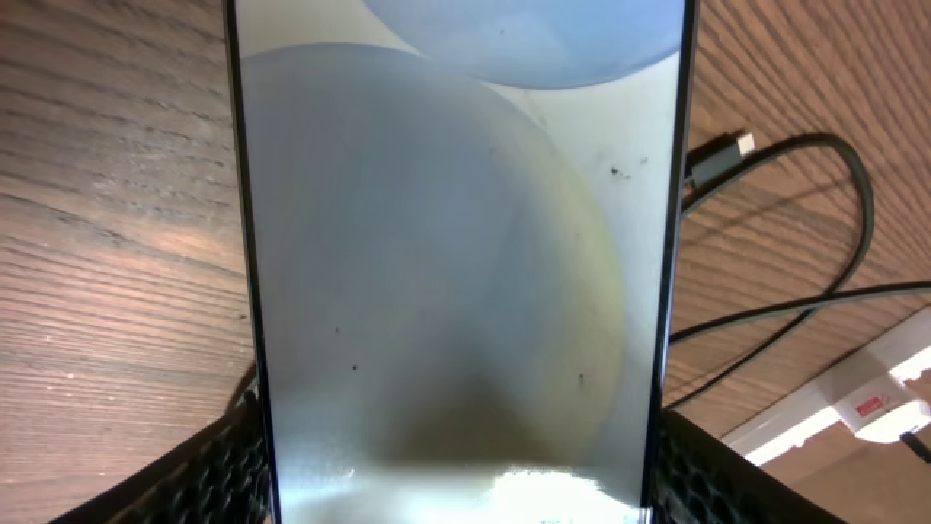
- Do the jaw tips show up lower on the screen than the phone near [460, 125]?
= Yes.
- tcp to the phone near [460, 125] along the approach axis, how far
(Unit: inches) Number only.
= 0.3
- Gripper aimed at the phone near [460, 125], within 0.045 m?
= No.
